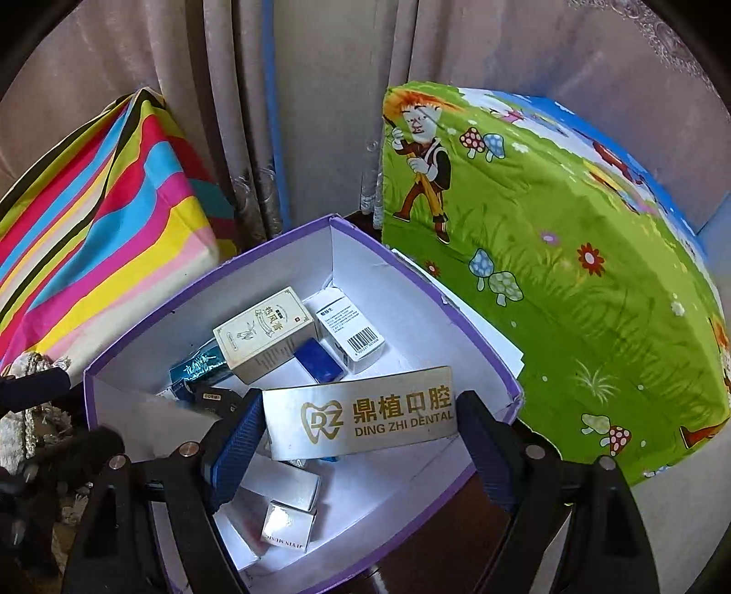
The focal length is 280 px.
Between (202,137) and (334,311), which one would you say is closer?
(334,311)

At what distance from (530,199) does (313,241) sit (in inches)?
10.66

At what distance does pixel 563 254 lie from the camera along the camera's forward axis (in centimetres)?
28.9

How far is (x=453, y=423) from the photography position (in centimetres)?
10.3

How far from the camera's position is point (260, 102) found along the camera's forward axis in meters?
0.463

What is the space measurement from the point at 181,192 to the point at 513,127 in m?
0.445

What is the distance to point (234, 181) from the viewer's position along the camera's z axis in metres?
0.582

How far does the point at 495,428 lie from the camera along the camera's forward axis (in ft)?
0.270

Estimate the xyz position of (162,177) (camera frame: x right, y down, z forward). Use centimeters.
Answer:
(-24.6, -16.7, 25.1)

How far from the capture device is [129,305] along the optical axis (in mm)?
210

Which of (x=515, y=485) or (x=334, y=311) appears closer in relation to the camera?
(x=515, y=485)

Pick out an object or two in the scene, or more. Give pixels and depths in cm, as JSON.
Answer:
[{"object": "silver dental box", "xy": [360, 413], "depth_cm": 10.2}]

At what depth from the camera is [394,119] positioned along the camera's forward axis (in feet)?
1.167

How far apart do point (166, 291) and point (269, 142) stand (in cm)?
53.2

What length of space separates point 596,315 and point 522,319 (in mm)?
127

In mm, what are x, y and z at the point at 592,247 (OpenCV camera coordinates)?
(284, -81, 252)

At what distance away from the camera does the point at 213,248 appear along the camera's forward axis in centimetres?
25.3

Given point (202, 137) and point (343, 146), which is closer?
point (202, 137)
